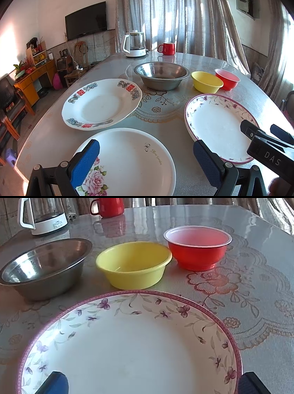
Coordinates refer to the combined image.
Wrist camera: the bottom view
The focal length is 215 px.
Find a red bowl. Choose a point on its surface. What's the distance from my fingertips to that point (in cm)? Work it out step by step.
Where the fingertips would meet: pixel (154, 368), depth ≈ 12.9 cm
Red bowl: pixel (197, 252), depth ≈ 31.3 cm
Ahead = object depth − fingertip depth = 31.3 − 12.9 = 18.4 cm
Right of the fingertips ≈ 6.8 cm
Down from the fingertips ≈ -12.4 cm
Total distance = √(ahead² + right² + down²) = √(18.4² + 6.8² + (-12.4)²) = 23.2 cm
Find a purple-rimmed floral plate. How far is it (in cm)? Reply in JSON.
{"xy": [130, 374], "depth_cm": 19.6}
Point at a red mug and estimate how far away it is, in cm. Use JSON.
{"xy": [108, 204], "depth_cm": 67.0}
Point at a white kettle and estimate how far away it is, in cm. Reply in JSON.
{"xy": [42, 215], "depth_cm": 59.6}
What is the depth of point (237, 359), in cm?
17.2
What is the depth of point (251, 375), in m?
0.095
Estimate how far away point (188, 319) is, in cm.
23.7
